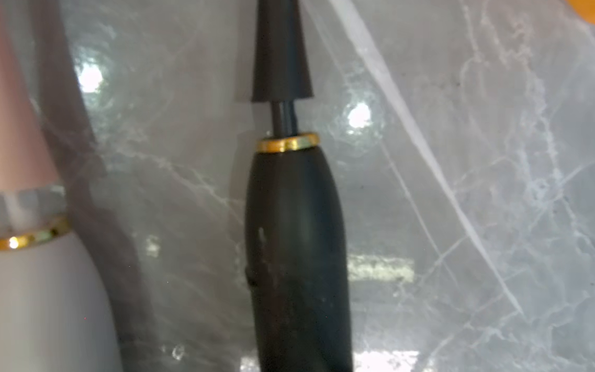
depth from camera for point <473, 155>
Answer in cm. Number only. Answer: 9.8
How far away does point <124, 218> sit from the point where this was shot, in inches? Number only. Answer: 3.5
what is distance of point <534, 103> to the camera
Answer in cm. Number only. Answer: 9.7
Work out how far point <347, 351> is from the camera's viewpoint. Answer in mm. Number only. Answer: 83
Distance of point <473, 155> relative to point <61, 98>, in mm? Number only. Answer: 105
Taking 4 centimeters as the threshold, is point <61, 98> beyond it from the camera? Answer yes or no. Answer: Yes.
